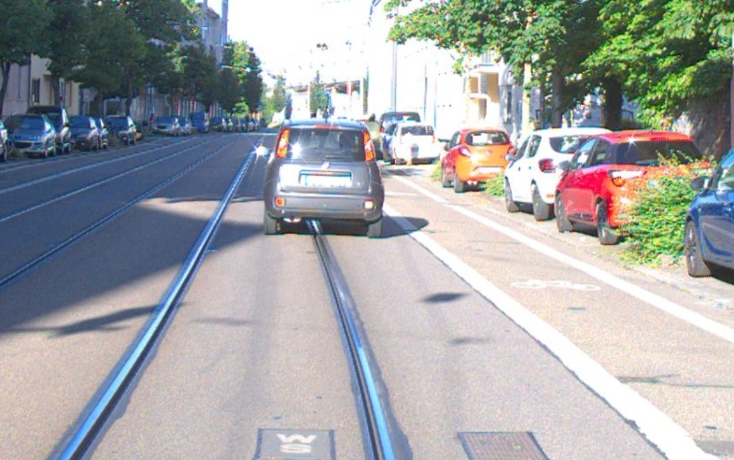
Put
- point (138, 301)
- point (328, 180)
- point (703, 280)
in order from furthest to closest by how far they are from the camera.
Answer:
point (328, 180)
point (703, 280)
point (138, 301)

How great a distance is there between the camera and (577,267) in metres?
16.9

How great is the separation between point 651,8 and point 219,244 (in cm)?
1747

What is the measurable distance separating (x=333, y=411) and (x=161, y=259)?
333 inches

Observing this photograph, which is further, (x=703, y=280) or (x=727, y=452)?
(x=703, y=280)

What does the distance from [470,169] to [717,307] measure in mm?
22360

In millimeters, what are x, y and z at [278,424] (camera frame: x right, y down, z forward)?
(-442, 932, 7718)

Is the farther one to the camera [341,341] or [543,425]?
[341,341]

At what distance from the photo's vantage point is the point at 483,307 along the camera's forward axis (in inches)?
510

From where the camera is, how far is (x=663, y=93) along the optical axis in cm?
3103

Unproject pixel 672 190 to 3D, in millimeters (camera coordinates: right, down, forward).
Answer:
(3699, -453, 18154)

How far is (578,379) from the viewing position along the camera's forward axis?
9285 millimetres

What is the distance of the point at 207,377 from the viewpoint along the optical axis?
9072 mm

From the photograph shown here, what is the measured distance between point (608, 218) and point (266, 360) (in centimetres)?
1182

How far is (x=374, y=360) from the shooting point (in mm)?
9876

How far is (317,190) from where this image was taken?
63.6 feet

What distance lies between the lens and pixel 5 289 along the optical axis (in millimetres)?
13234

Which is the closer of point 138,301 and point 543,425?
point 543,425

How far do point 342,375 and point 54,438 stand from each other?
91.3 inches

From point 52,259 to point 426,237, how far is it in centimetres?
595

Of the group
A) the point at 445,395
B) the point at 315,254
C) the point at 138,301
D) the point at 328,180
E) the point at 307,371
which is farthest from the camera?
the point at 328,180

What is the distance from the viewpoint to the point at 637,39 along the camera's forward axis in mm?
35235

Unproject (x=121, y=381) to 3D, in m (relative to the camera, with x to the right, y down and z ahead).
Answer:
(-1.42, 0.83, 8.83)
